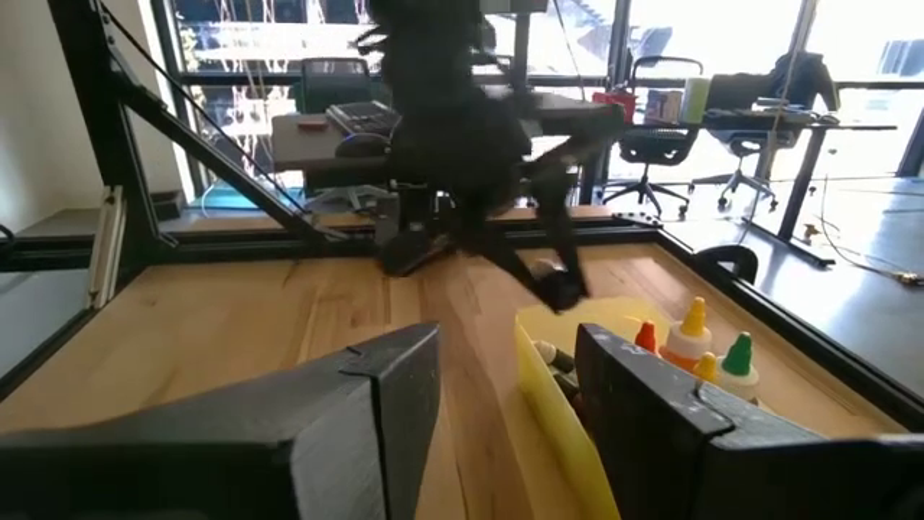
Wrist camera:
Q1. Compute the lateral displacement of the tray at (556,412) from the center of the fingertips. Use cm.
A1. 4.8 to the right

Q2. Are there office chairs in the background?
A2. Yes, near the windows.

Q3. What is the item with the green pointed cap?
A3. A small squeeze bottle.

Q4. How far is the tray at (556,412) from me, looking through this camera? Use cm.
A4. 32.2

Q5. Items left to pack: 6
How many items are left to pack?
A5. There are 6 items left to pack.

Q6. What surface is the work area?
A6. It is a light wooden tabletop with a black frame.

